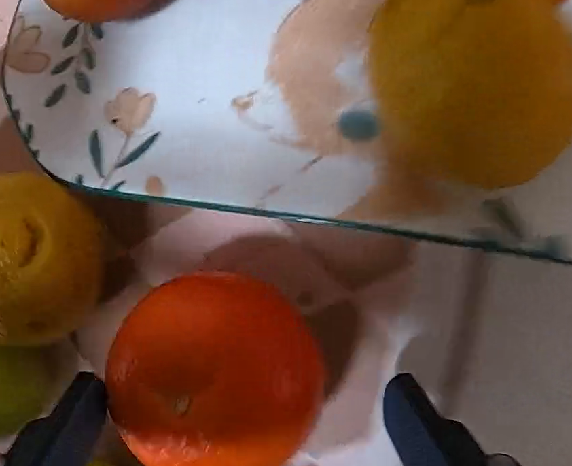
Estimate how far from the lens the point at (244,416) is. A rough figure will do.
0.09 m.

How far into the scene is the point at (20,435), counting from the camera? A rough figure will do.
Maybe 0.07 m.

Say which is nearer to the lens: the point at (165,22) or the point at (384,182).
The point at (384,182) is closest.

Which object, the point at (463,375) or the point at (453,135), has more distance to the camera?
The point at (463,375) lies farther out.

Give the depth of the point at (217,237) relative to the camera. A rough figure will do.
About 0.14 m from the camera.

